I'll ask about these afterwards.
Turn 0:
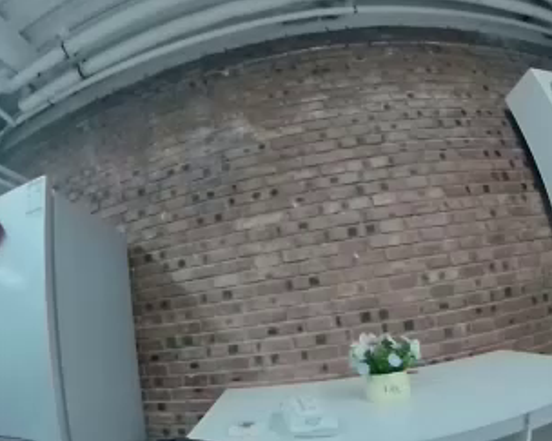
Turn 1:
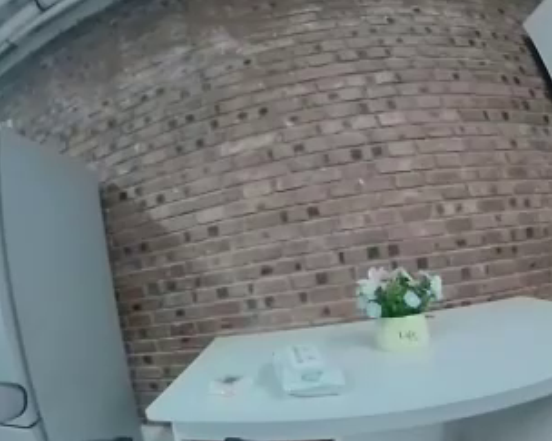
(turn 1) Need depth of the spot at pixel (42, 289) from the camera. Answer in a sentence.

I'd estimate 21.1in.

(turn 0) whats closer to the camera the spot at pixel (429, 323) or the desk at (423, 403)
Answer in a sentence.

The desk at (423, 403) is in front.

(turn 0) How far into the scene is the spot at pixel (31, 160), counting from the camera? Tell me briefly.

Roughly 54.4in from the viewpoint.

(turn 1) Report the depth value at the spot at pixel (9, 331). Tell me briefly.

Around 15.3in.

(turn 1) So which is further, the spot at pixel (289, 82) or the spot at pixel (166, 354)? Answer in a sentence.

It would be the spot at pixel (289, 82).

